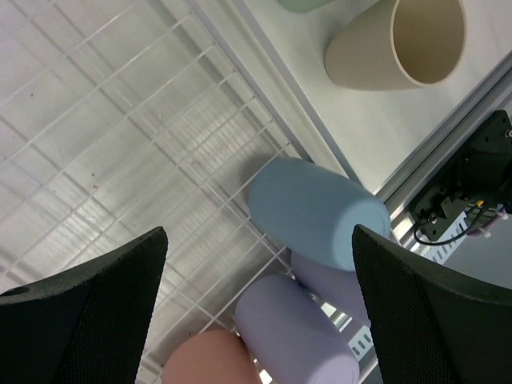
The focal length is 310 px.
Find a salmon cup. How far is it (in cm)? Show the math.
Pixel: (210, 360)
Edge pixels: (170, 355), (250, 355)
Size in the image = 250 − 170 = 80 px
Physical size ≈ 7.2 cm
Depth = focal length × physical size / size in the image = 310 × 7.2 / 80 = 27.9 cm
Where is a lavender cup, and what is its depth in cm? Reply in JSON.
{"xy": [292, 332], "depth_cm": 24.8}
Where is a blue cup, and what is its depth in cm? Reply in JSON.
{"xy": [316, 216], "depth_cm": 20.9}
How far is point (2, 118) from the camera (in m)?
0.228
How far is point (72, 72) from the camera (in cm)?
23.9
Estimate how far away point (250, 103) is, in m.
0.297
